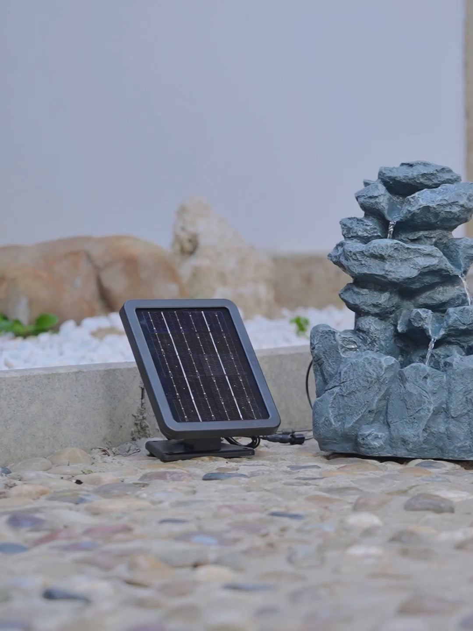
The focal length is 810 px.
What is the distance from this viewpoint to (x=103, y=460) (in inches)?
107

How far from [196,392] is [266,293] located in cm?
249

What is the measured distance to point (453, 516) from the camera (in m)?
1.91

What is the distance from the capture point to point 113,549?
1.68 metres

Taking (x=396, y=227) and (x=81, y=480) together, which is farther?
(x=396, y=227)

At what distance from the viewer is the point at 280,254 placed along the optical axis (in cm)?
548

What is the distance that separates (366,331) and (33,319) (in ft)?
6.72

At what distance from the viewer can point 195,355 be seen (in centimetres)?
282

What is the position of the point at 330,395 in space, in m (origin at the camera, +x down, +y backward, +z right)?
(0.27, -2.69, 0.31)

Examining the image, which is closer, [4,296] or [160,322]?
[160,322]

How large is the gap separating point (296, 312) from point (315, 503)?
137 inches

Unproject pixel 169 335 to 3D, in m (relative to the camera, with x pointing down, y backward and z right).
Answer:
(0.07, -2.82, -0.24)

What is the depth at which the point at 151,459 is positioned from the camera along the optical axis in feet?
8.89

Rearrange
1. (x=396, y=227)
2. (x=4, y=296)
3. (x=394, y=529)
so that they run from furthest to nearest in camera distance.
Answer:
(x=4, y=296), (x=396, y=227), (x=394, y=529)

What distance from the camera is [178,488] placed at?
2211 mm

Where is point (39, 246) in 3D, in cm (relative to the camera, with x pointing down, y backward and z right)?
(-39, -451, -110)

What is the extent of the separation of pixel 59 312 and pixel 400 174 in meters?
2.17

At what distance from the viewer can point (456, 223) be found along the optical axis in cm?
277

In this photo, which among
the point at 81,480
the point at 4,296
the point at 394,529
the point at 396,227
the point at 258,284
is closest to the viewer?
the point at 394,529

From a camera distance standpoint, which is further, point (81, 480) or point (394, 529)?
point (81, 480)

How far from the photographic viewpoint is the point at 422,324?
2.69 meters

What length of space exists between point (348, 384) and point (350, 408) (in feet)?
0.26

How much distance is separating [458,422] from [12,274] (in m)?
2.57
